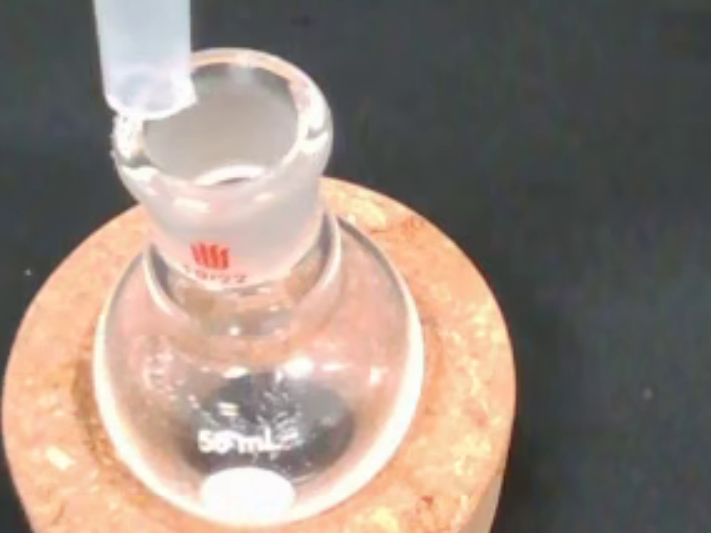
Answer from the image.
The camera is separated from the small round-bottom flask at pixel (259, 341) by 21 cm.
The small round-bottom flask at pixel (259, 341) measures 4 cm across.
